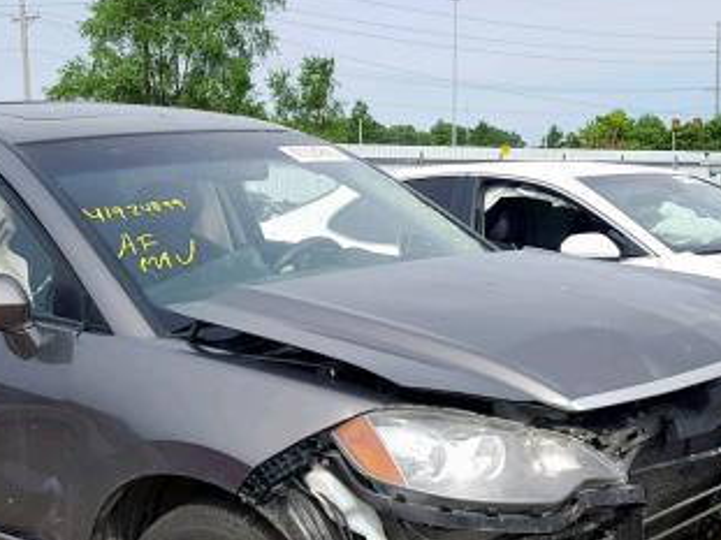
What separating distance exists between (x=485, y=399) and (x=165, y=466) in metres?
0.86

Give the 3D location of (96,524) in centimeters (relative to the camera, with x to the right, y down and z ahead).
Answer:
(-74, 71, 386)

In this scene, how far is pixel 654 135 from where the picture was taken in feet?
241

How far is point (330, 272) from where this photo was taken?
4209 millimetres

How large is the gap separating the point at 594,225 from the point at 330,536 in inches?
174

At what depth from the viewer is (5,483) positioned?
161 inches

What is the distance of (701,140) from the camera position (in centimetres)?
6654

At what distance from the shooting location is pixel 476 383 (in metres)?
3.36

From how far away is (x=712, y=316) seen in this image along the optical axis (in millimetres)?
4080

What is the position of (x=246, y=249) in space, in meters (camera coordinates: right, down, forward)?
(-0.36, -0.07, 4.38)

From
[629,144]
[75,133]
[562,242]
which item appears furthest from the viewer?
[629,144]

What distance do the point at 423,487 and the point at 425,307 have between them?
656mm

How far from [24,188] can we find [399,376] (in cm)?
153

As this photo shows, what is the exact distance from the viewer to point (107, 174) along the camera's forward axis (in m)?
4.41

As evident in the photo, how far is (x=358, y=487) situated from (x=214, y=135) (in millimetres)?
1992

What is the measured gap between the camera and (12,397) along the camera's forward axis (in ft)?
13.3

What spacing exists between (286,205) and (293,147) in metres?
0.43

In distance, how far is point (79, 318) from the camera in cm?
400

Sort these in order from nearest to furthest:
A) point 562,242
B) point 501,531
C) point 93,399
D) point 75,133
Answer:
point 501,531 → point 93,399 → point 75,133 → point 562,242

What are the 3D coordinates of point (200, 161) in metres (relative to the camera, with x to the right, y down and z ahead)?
(-0.54, -0.37, 4.72)

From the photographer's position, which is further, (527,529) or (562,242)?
(562,242)

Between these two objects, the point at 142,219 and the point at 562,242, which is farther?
the point at 562,242
